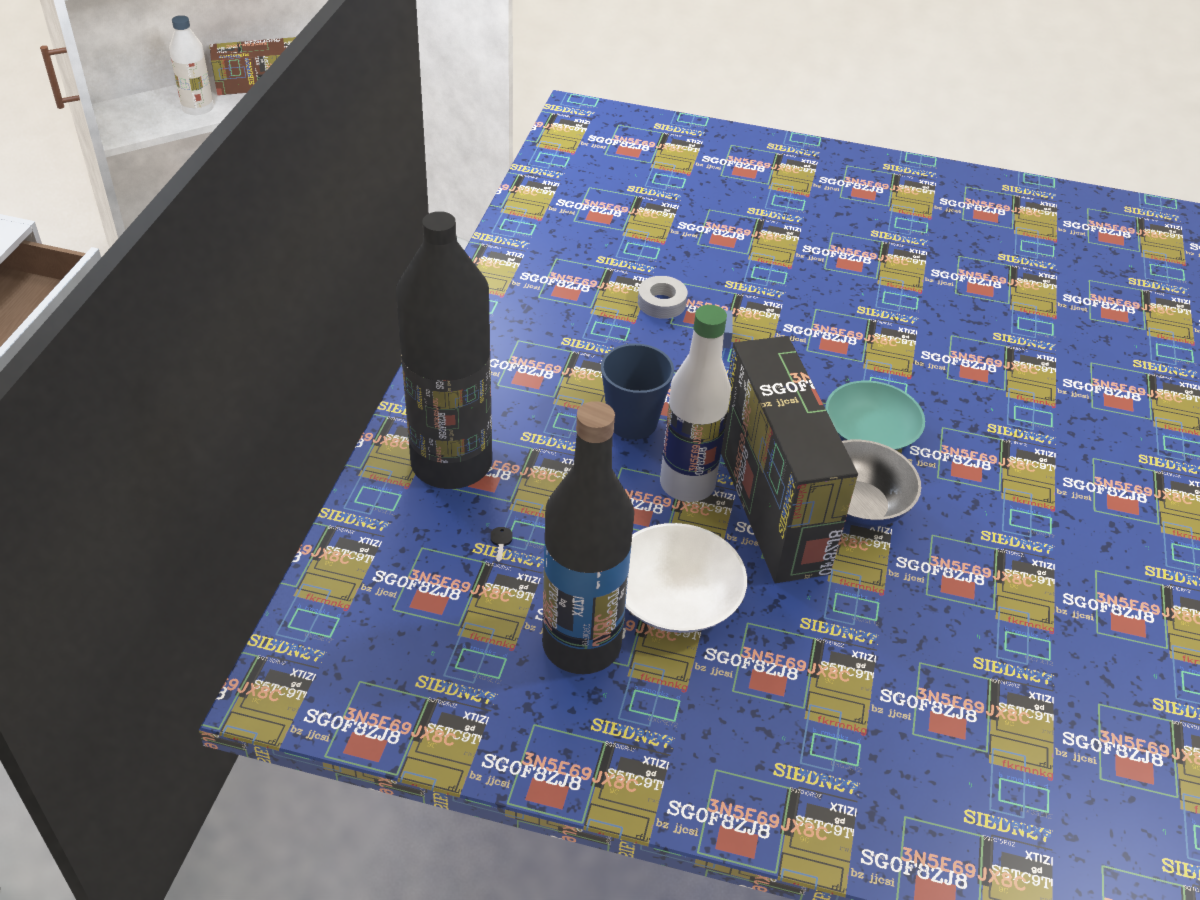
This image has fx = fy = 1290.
- Compare the bottle @ (x=587, y=552) with the cup @ (x=637, y=376): which one is closer to the camera?
- The bottle.
- how far away is the box @ (x=786, y=460) from the camera in this shot
Report lengths in m.
- 1.20 metres.
- Determine whether the bottle @ (x=587, y=552) is wider than 0.04 metres.
- Yes.
